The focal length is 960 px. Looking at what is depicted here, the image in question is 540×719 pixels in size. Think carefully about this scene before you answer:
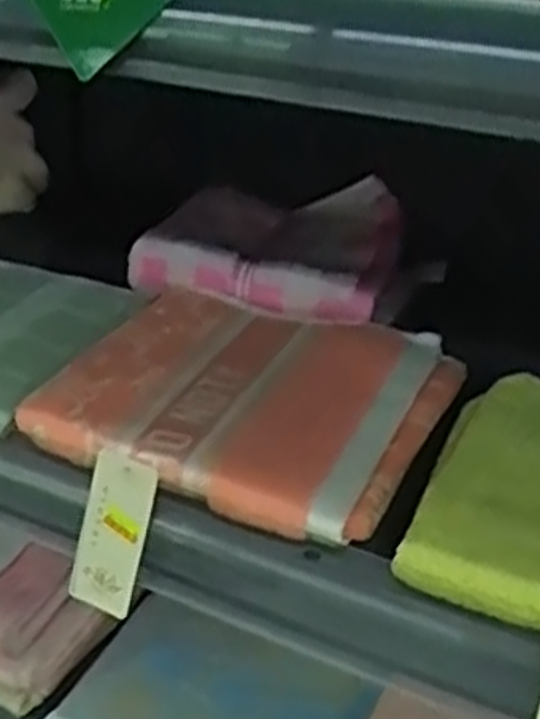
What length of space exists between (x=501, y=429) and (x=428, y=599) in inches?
4.18

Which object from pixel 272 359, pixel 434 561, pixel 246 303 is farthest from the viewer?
pixel 246 303

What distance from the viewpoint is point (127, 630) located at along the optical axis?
689 mm

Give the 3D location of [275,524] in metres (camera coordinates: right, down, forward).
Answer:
(0.003, 0.075, 0.433)

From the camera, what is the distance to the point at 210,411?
497 mm

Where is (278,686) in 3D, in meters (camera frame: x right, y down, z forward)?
(0.007, 0.231, 0.663)

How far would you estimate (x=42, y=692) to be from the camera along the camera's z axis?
64.0 centimetres

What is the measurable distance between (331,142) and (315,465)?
0.417m

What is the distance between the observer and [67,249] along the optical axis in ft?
2.563

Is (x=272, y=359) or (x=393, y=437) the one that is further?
(x=272, y=359)

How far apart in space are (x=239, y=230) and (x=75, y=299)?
0.130 meters

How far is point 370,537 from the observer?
0.440 metres

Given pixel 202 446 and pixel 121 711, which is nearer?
pixel 202 446

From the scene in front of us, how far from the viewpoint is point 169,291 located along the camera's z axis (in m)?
0.608

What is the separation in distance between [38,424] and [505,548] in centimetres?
23.3

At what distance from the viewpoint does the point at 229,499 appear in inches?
17.19

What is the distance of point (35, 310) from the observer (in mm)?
588

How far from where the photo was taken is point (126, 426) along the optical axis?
47.7 cm

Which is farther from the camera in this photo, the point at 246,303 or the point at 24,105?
the point at 24,105

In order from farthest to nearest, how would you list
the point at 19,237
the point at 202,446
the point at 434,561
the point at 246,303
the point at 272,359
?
the point at 19,237
the point at 246,303
the point at 272,359
the point at 202,446
the point at 434,561

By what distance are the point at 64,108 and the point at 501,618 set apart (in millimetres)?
520

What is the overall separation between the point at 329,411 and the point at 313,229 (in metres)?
0.241

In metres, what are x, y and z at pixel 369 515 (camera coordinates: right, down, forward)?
(0.045, 0.071, 0.436)
